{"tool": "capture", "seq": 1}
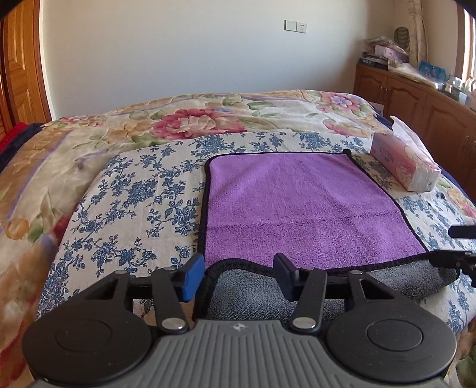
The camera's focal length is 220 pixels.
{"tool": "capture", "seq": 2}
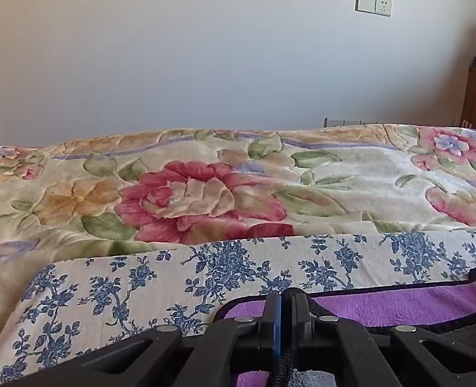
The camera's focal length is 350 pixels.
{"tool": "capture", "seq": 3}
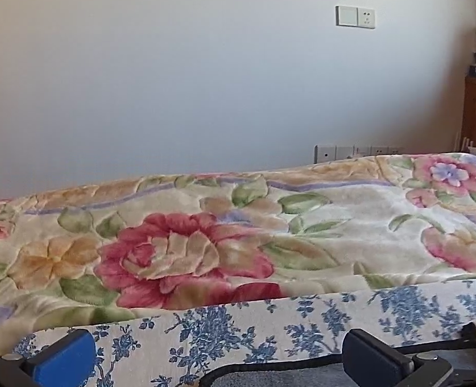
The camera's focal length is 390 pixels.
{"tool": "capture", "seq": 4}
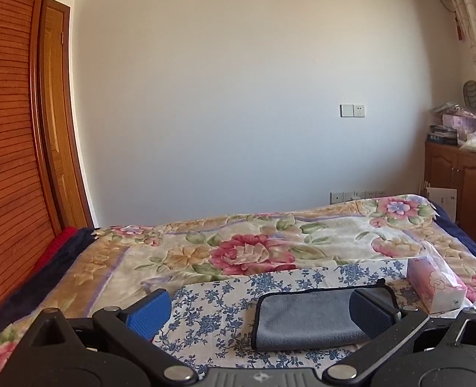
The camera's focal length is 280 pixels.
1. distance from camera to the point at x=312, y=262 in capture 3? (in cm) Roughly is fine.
54 cm
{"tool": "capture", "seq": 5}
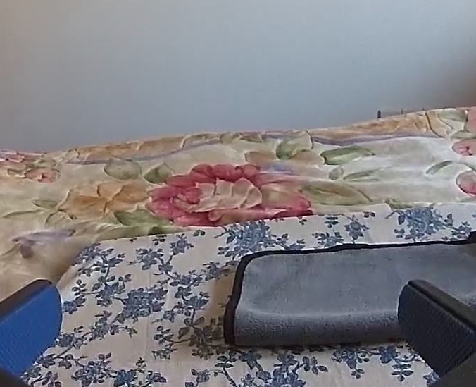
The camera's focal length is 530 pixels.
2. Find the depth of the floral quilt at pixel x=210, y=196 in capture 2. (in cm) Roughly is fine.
55 cm
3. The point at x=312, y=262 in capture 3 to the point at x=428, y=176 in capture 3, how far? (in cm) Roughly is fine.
43 cm
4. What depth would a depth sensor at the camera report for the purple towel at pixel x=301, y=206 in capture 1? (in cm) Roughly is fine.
28 cm
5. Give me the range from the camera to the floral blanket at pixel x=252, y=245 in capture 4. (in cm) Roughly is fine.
89 cm
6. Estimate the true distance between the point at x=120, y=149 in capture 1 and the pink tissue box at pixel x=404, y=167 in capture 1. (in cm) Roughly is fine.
60 cm
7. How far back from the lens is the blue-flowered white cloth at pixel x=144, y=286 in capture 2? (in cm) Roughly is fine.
34 cm
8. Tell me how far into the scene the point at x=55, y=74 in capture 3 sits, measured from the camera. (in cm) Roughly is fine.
135 cm
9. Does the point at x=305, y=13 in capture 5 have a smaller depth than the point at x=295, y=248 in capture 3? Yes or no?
no
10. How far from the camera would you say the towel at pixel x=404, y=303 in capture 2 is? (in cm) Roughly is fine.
29 cm
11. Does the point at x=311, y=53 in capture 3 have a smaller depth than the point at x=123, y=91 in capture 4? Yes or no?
yes
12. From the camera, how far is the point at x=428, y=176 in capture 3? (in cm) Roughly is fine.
79 cm
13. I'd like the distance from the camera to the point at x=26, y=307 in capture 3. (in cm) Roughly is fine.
44 cm
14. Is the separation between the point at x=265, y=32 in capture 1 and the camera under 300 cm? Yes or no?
yes
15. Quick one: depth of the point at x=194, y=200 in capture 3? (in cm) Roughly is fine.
72 cm
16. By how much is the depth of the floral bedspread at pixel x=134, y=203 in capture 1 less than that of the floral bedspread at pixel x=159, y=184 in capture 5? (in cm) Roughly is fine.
64 cm
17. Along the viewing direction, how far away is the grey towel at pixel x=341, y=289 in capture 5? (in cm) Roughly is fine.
52 cm
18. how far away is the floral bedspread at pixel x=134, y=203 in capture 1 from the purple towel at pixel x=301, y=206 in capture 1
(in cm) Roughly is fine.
23 cm
